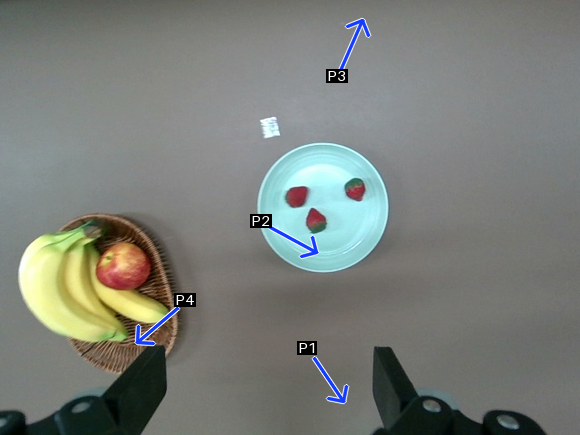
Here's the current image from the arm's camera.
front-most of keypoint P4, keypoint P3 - keypoint P3
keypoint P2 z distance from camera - 55.9 cm
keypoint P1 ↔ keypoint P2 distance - 26.9 cm
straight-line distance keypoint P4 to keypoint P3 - 64.2 cm
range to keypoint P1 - 60.1 cm
